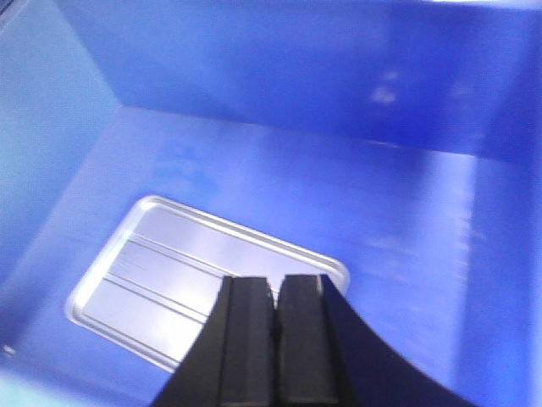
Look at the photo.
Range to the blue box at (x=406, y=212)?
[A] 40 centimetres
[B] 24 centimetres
A
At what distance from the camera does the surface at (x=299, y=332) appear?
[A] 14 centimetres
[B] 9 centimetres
B
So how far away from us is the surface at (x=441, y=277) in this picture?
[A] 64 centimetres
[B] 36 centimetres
B
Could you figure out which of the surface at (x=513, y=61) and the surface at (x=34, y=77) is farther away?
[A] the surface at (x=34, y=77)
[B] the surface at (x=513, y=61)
A
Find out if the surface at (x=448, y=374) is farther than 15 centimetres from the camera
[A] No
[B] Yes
B
